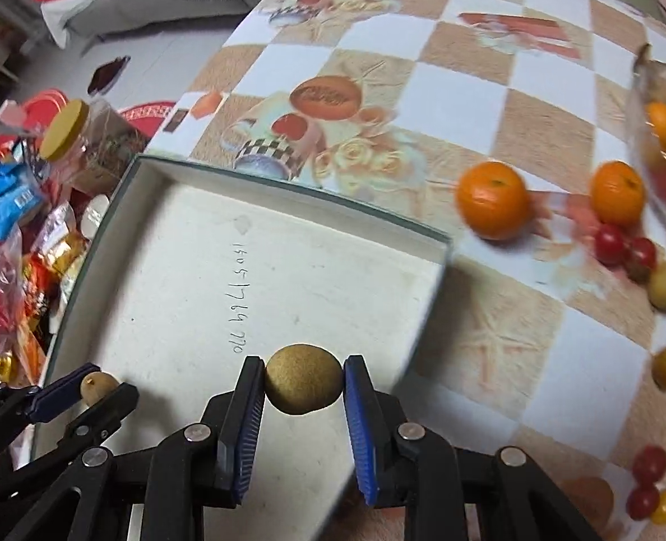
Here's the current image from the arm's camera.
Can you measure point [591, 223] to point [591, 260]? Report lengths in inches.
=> 0.9 inches
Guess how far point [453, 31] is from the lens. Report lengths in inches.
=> 8.2 inches
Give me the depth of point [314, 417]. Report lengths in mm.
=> 160 millimetres
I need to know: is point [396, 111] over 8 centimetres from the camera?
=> yes
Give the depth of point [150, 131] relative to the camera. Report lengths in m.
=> 0.549 metres
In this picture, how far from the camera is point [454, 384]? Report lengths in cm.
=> 15.2 centimetres
